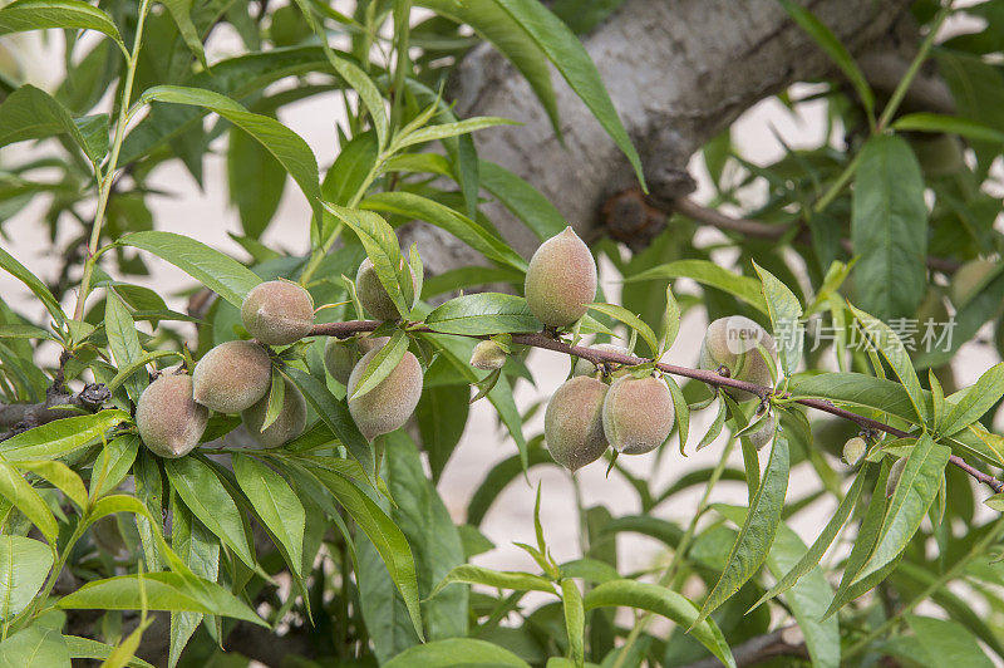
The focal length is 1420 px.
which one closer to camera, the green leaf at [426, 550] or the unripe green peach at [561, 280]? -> unripe green peach
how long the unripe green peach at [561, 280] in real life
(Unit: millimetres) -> 30
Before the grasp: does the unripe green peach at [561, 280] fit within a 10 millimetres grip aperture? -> no
